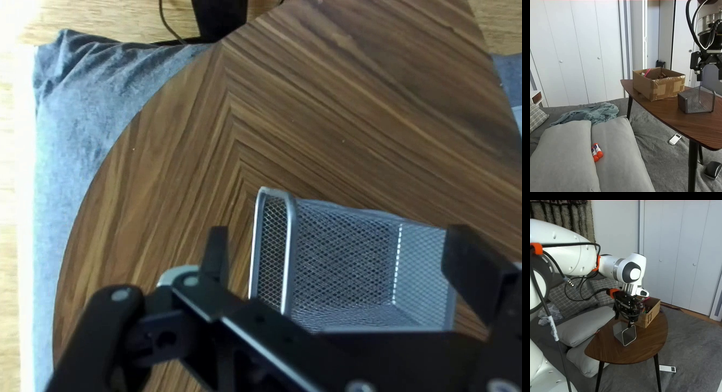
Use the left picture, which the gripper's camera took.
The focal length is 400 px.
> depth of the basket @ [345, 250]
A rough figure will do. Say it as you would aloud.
Two hundred eighty-one millimetres.
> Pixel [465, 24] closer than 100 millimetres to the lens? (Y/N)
N.
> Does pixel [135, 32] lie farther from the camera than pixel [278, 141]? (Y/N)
Y.
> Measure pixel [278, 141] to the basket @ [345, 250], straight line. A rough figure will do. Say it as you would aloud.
Ninety-two millimetres.
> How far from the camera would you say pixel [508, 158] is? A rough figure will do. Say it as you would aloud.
Two hundred ninety-six millimetres.
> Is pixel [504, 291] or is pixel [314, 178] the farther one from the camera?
Pixel [314, 178].
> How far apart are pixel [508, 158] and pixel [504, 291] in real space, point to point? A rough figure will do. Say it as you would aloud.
Two hundred fifteen millimetres.
